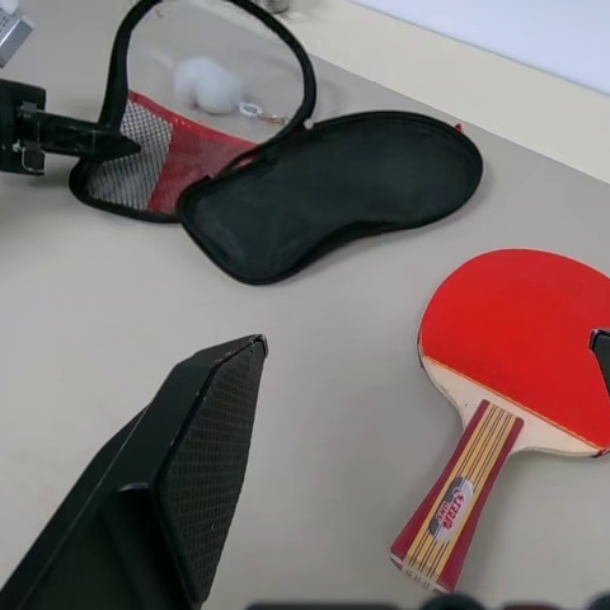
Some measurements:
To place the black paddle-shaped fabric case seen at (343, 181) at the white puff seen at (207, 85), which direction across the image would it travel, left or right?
Left
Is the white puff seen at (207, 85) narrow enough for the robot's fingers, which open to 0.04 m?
Nope
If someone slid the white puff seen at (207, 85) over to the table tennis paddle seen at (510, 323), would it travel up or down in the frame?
Down
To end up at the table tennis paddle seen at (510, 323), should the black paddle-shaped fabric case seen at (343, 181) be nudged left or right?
Right
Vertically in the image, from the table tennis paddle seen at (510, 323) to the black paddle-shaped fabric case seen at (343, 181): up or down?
Up
